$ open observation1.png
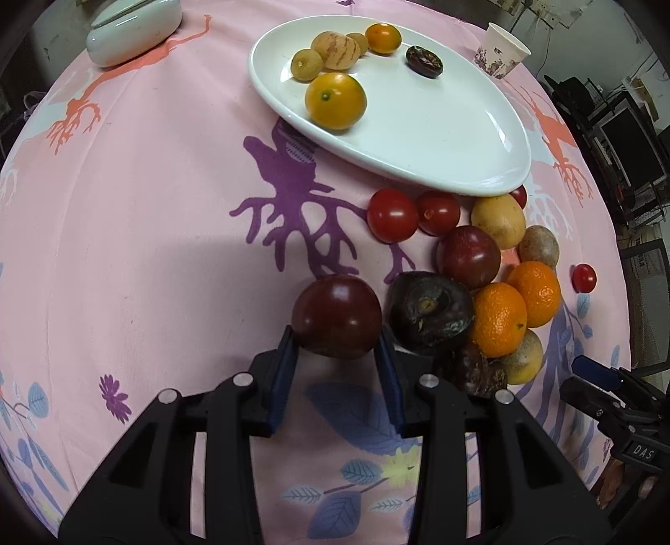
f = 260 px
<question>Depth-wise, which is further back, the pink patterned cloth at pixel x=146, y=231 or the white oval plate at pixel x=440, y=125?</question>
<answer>the white oval plate</answer>
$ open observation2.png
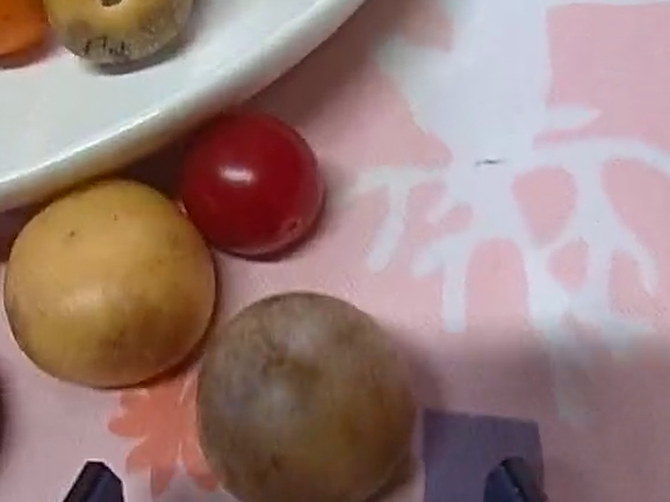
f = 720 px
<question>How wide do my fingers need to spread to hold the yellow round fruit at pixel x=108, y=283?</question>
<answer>approx. 4.4 cm</answer>
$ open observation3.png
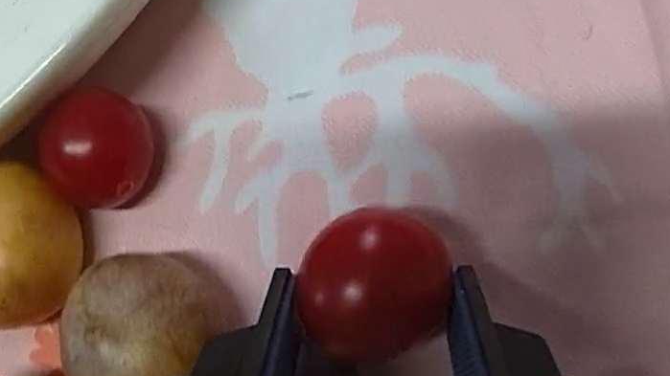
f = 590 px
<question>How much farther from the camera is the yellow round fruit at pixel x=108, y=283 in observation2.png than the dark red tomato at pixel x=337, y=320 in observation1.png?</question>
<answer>3.2 cm</answer>
